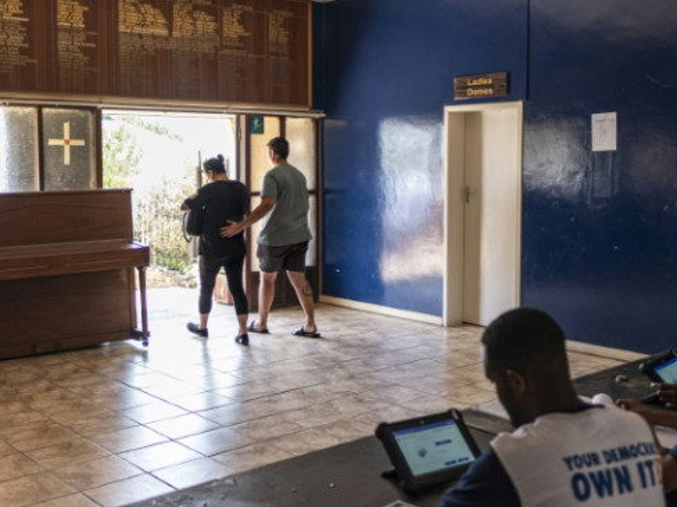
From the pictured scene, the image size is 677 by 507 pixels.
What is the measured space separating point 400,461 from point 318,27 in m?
7.28

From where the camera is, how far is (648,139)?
6.31m

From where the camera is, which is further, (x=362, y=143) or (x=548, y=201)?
(x=362, y=143)

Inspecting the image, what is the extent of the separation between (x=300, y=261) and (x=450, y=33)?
7.41 feet

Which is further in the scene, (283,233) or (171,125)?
(171,125)

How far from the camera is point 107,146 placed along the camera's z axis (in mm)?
10035

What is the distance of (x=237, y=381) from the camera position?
5976 millimetres

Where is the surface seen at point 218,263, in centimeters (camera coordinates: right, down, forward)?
(-91, 8, 709)

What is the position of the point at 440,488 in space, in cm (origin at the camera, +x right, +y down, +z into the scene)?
(23, 53, 208)

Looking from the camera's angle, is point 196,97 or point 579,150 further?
point 196,97

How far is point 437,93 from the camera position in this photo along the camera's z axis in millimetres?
7821

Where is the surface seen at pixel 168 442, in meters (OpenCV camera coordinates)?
(-0.87, 0.97, 4.76)

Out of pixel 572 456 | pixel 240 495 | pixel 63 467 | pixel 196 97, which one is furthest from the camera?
pixel 196 97

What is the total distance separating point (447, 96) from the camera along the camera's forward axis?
7729 mm

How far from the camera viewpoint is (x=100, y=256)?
6712 millimetres

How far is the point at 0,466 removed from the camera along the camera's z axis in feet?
14.5

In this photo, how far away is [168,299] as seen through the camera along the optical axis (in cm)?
925

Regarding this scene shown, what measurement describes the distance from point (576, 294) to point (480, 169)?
1467 mm

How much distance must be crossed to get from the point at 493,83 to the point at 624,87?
1188mm

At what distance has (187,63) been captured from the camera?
7.95 metres

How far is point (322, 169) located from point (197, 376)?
3400mm

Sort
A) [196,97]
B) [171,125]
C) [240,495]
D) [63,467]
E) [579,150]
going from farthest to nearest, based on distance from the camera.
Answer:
[171,125]
[196,97]
[579,150]
[63,467]
[240,495]

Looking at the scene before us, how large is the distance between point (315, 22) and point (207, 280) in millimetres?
3026
